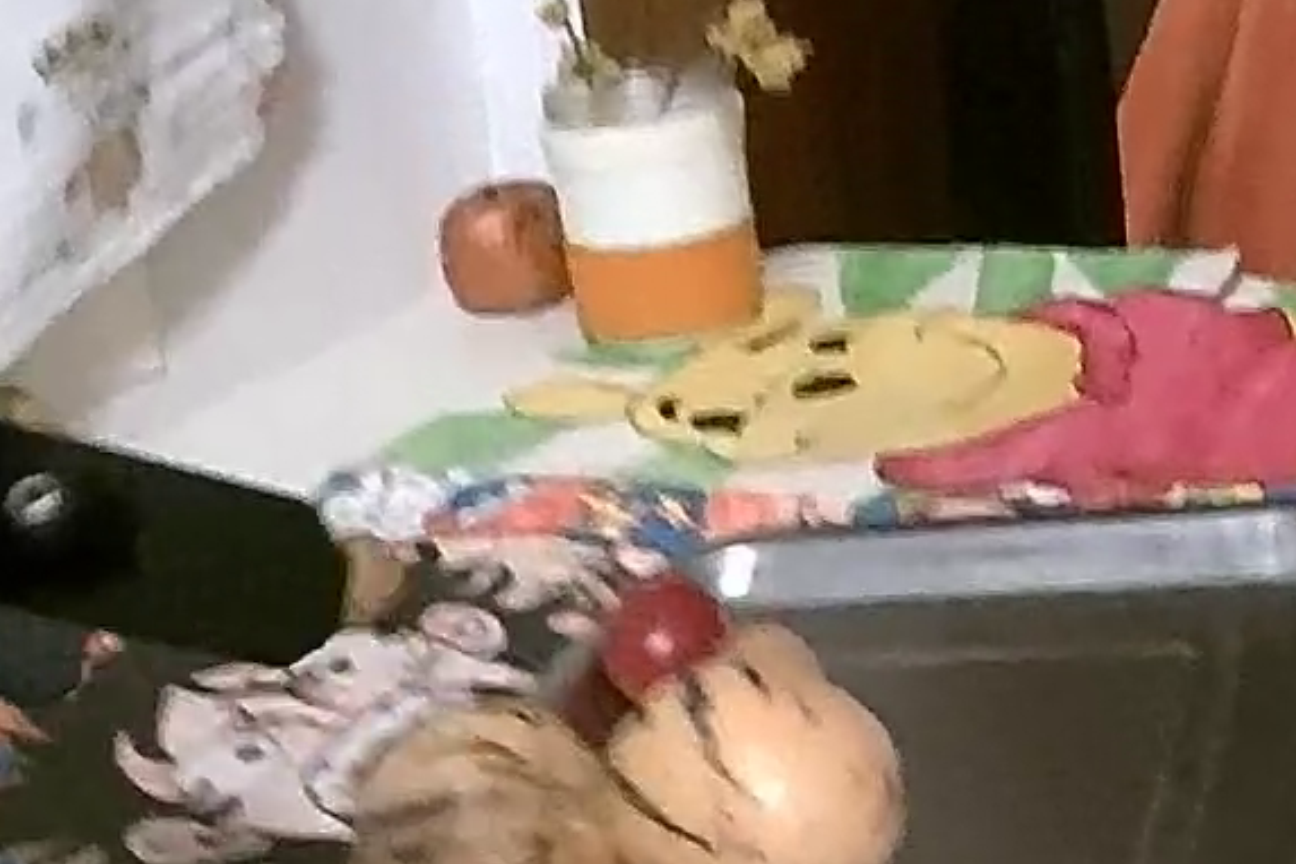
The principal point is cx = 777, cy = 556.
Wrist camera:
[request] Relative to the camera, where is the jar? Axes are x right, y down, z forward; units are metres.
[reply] -0.068, -0.164, 0.644
